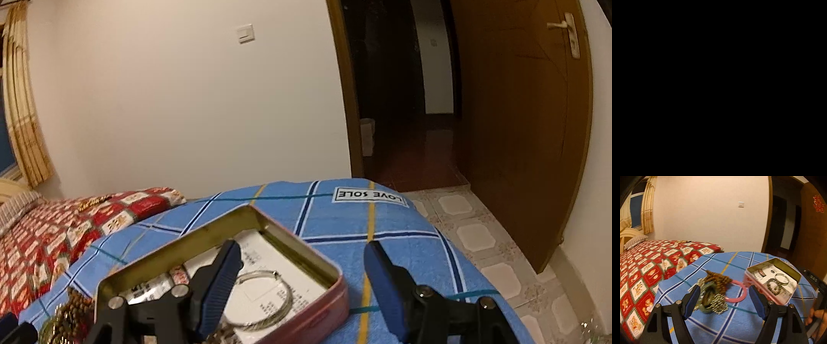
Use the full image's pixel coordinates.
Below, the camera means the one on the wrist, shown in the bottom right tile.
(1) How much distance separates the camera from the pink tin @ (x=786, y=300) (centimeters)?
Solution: The depth is 16.7 centimeters.
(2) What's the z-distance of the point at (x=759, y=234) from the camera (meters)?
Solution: Maybe 1.149 meters.
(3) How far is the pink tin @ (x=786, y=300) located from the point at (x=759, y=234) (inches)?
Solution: It comes to 47.9 inches.
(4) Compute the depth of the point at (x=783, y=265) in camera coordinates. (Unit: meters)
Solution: The point at (x=783, y=265) sits about 0.273 meters away.
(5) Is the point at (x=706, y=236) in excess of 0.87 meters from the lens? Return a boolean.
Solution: true
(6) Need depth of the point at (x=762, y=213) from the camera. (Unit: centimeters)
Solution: About 94.0 centimeters from the camera.
